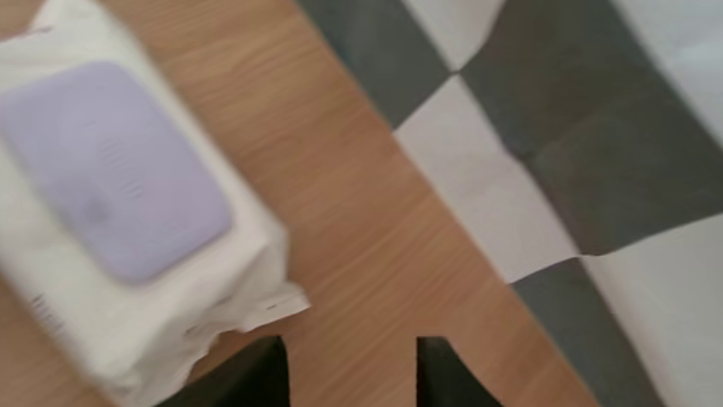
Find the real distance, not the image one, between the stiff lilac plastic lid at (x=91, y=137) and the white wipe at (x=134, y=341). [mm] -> 101mm.
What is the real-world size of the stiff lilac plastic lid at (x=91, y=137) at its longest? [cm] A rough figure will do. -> 11cm.
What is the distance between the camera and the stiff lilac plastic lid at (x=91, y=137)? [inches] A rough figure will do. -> 10in.
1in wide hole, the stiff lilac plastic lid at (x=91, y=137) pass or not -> No.
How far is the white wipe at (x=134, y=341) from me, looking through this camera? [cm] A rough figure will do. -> 25cm.
